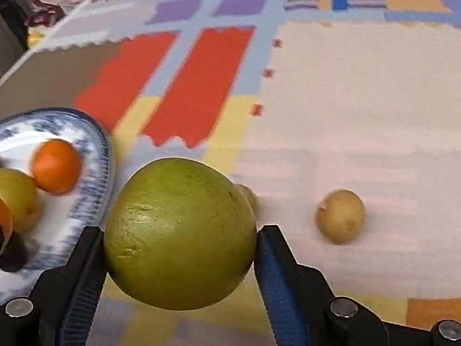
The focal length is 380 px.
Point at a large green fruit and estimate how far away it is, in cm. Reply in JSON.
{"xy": [180, 226], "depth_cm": 9.7}
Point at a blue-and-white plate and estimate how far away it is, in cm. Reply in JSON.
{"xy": [14, 137], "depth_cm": 34.0}
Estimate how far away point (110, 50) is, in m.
0.439
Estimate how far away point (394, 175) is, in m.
0.205
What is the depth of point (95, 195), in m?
0.247
